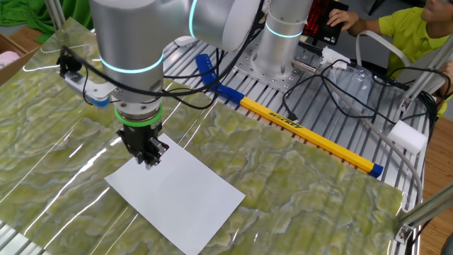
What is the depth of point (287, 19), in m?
0.967
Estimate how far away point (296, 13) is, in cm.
94.8
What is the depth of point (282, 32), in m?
1.005
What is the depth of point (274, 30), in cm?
101.5
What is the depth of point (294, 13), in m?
0.950
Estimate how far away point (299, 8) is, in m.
0.938
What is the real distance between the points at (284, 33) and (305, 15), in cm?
8.0
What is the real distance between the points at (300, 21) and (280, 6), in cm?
8.0
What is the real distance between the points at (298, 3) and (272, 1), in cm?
8.9
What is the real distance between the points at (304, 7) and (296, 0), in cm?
3.7
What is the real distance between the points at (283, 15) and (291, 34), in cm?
7.3
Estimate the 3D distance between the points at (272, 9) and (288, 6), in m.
0.064
